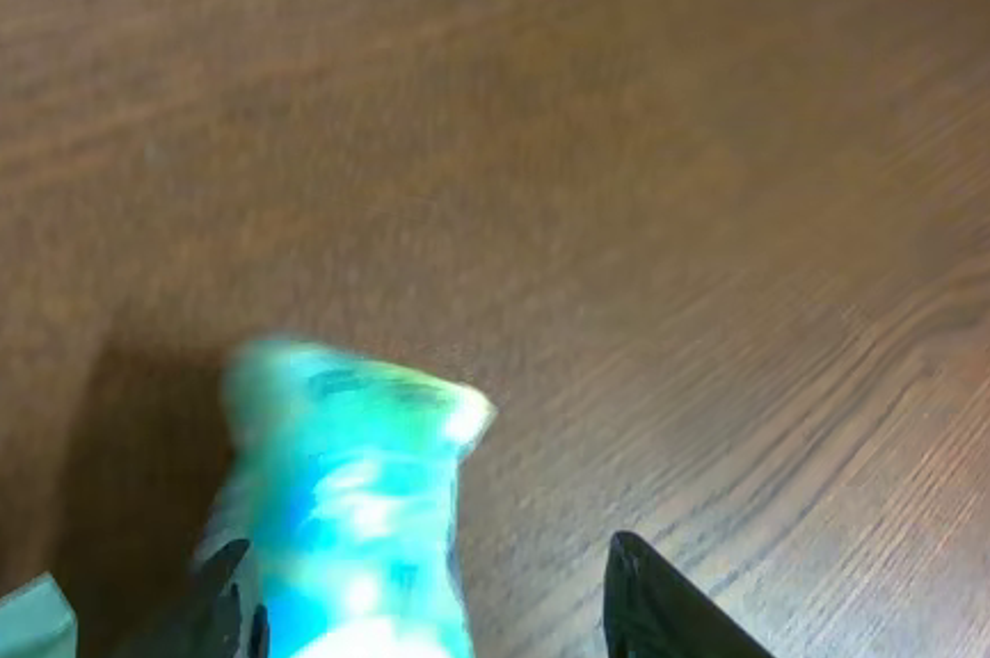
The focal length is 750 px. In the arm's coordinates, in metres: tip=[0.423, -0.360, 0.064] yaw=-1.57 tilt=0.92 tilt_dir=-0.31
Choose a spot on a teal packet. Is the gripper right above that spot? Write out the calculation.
Teal packet: at (357, 430)
Spot straight below the gripper: (357, 588)
Offset right in the picture ≈ 0.000 m
Offset up in the picture ≈ 0.028 m
Picture right, in the arm's axes = (cos(yaw), sin(yaw)) = (cos(-1.57), sin(-1.57)) = (0.001, -1.000)
Picture up, in the arm's axes = (-sin(yaw), cos(yaw)) = (1.000, 0.001)
Move = offset right × picture right + offset up × picture up = 0.000 × (0.001, -1.000) + 0.028 × (1.000, 0.001) = (0.028, 0.000) m
New position = tip + move = (0.423, -0.360) + (0.028, 0.000) = (0.451, -0.360) m
Length of the move = √(0.028² + 0.000²) = 0.028 m
Lined up (within 0.02 m)? 0.028 ≥ 0.02, so no
